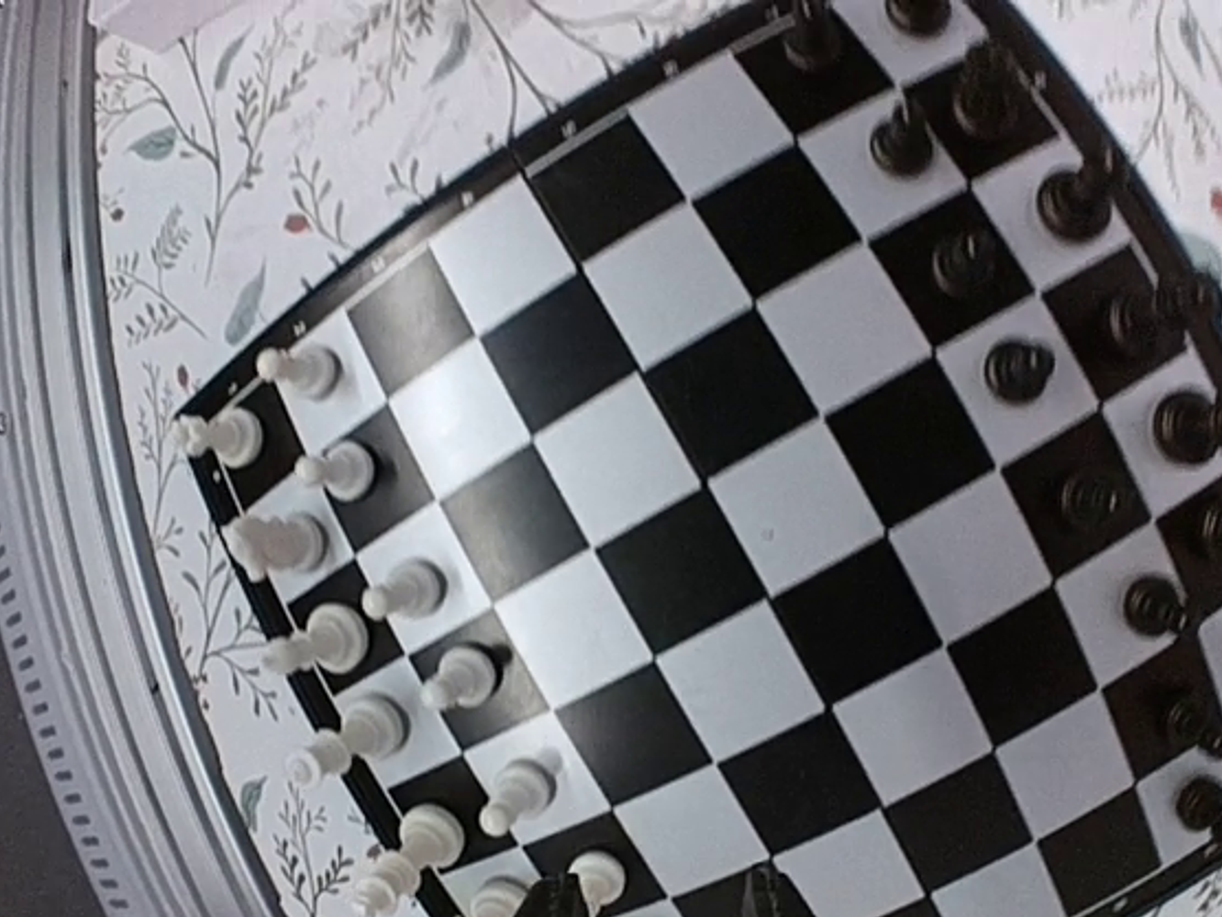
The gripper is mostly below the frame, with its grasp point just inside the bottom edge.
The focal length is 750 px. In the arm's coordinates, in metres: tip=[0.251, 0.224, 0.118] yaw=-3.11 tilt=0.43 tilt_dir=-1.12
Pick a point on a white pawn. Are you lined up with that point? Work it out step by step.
White pawn: pixel (346, 471)
Spot straight below the gripper: (724, 712)
Gap right in the picture ≈ -0.099 m
Gap up in the picture ≈ 0.063 m
Picture right, in the arm's axes = (cos(yaw), sin(yaw)) = (cos(-3.11), sin(-3.11)) = (-1.000, -0.032)
Picture up, in the arm's axes = (-sin(yaw), cos(yaw)) = (0.032, -1.000)
Move = gap right · picture right + gap up · picture up = -0.099 · (-1.000, -0.032) + 0.063 · (0.032, -1.000) = (0.101, -0.060) m
Target = tip + move = (0.251, 0.224) + (0.101, -0.060) = (0.352, 0.164) m
Length of the move = √(0.101² + (-0.060)²) = 0.117 m
Lined up (within 0.02 m)? 0.117 ≥ 0.02, so no
